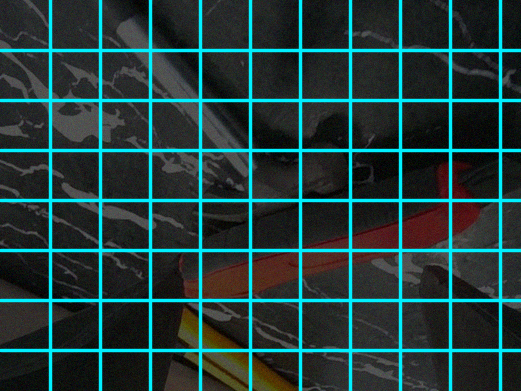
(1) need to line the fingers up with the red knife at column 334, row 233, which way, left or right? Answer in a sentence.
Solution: Relative to my fingers, the red knife at column 334, row 233 is on my right.
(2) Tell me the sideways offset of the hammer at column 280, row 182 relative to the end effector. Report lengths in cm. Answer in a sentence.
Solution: The sideways correction needed to align the end effector with the hammer at column 280, row 182 is 0.1 centimetres left.
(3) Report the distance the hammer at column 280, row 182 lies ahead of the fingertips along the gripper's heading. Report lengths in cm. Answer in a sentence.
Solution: Measured along the approach axis, the fingertips are short of the hammer at column 280, row 182 by 3.6 centimetres.
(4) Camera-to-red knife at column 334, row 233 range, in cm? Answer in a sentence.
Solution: The red knife at column 334, row 233 appears at a camera distance of 16.2 centimetres.
